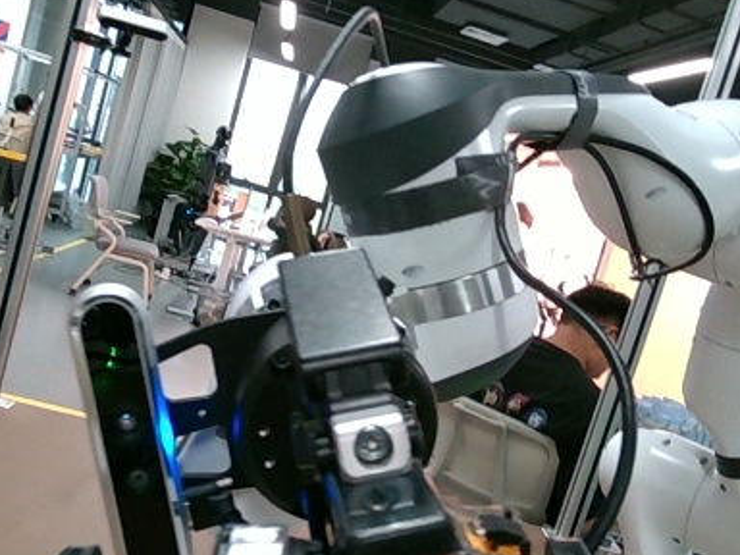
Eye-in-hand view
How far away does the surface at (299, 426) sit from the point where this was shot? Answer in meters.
0.200 m
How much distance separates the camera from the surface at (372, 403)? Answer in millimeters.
184 mm
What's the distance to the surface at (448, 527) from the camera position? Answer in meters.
0.152 m
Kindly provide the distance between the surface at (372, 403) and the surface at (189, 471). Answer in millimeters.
121 mm
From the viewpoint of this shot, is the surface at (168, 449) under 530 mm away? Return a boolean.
true
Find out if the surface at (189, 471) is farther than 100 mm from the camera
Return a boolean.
true
